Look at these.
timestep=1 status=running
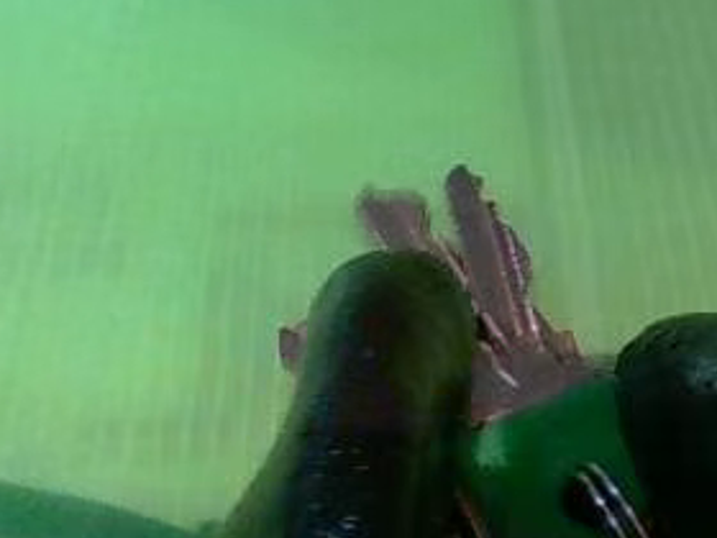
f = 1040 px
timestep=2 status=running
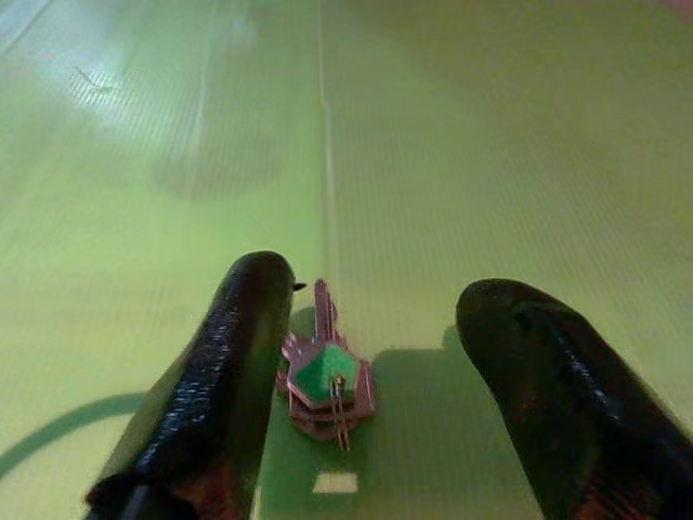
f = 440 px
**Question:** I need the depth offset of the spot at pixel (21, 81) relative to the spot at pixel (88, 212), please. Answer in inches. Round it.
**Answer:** 2 inches

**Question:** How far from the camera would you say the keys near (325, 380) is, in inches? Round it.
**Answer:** 5 inches

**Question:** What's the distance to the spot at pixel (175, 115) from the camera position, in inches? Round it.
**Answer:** 9 inches

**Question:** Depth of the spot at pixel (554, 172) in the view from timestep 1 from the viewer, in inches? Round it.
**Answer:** 5 inches

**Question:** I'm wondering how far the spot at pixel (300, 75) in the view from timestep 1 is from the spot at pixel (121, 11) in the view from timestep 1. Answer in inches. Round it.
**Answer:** 1 inch

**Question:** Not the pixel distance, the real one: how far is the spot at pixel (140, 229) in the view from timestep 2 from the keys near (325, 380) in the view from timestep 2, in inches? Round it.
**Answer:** 4 inches

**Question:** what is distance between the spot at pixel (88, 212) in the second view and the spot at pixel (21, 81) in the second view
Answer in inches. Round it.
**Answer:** 5 inches

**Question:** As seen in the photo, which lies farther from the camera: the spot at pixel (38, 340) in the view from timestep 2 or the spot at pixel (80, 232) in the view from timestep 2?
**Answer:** the spot at pixel (80, 232) in the view from timestep 2

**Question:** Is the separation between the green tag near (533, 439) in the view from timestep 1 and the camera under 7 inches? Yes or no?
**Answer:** yes

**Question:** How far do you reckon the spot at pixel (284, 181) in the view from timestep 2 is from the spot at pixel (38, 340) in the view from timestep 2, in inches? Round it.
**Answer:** 4 inches

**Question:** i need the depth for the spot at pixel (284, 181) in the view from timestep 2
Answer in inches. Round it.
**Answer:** 8 inches

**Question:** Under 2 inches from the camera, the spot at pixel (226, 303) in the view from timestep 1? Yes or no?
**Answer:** no

